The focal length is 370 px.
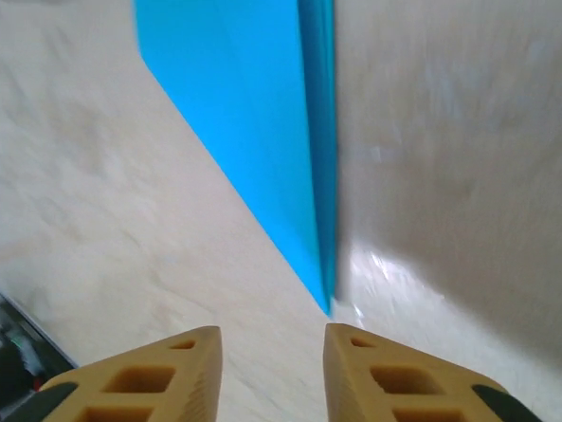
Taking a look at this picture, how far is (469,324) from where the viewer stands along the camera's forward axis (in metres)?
0.10

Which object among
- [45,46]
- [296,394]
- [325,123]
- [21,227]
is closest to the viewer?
[325,123]

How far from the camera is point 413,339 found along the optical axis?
11.4 centimetres

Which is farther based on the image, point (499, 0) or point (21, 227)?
point (21, 227)

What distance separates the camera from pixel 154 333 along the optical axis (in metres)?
0.22

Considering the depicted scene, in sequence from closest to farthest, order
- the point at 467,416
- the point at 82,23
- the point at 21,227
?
the point at 467,416
the point at 82,23
the point at 21,227

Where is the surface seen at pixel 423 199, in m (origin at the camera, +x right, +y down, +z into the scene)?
(0.039, -0.003, 0.103)

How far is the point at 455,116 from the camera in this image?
93 mm

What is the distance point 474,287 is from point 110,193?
18.8 centimetres

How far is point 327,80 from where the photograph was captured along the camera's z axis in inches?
4.35

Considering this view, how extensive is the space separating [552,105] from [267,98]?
0.08m

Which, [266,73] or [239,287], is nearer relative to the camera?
[266,73]

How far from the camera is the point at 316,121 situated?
116 millimetres

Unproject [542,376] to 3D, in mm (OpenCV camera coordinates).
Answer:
(65, 41, 95)

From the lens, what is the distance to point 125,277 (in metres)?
0.22

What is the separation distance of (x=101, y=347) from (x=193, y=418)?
0.799ft

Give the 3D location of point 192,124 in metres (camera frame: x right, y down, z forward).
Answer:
(-0.036, -0.035, 0.152)

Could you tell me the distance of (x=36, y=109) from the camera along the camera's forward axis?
249 mm

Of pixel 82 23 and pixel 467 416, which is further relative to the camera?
pixel 82 23

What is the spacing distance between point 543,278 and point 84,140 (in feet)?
0.74

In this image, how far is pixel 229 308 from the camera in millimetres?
167

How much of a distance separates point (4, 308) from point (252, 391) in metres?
0.40

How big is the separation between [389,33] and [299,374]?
4.90 inches
